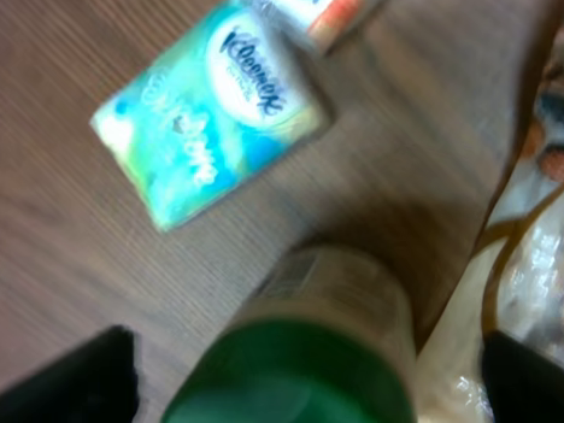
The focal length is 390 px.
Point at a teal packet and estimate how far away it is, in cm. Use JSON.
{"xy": [218, 107], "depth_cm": 12.9}
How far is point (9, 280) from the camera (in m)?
0.209
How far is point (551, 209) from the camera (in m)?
0.128
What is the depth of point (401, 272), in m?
0.162
